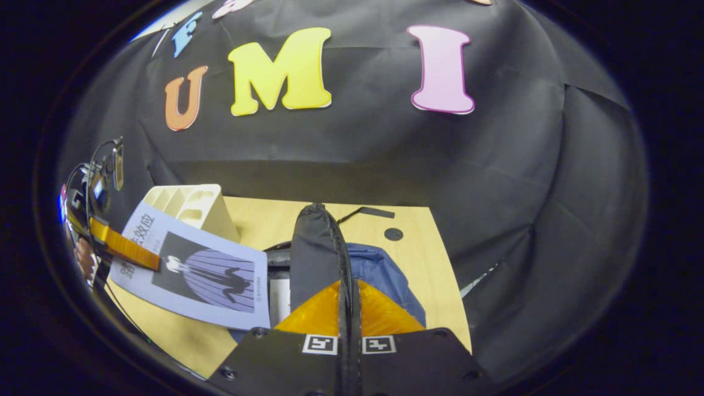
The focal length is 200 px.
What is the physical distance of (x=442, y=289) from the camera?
38.8 centimetres

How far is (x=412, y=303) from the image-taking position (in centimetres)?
32.7

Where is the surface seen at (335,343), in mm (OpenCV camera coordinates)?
(-6, 65, 61)

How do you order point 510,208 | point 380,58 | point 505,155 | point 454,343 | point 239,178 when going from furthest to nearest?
point 239,178 > point 510,208 > point 505,155 > point 380,58 > point 454,343

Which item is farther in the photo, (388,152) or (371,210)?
(371,210)

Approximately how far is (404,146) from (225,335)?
2.342 ft

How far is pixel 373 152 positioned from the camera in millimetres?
574

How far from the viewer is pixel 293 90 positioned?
49.5 cm

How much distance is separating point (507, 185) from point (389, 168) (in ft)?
1.349

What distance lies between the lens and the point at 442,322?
1.013 feet

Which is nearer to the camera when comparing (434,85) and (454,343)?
(454,343)

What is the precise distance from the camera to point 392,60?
0.412 metres

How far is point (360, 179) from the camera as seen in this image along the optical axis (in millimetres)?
637

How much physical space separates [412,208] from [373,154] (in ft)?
0.839

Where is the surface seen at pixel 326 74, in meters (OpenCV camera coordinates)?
(-0.067, -0.385, 0.461)

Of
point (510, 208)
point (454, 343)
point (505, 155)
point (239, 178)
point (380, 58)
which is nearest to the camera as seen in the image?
point (454, 343)

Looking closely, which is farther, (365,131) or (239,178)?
(239,178)

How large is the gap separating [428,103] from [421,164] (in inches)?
7.99

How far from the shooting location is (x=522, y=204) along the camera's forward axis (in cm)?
54.4

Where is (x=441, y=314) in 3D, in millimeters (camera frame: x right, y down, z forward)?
(189, 270, 328)

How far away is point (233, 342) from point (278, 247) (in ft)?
1.007

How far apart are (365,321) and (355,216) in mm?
569

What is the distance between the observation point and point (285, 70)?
46.0 centimetres
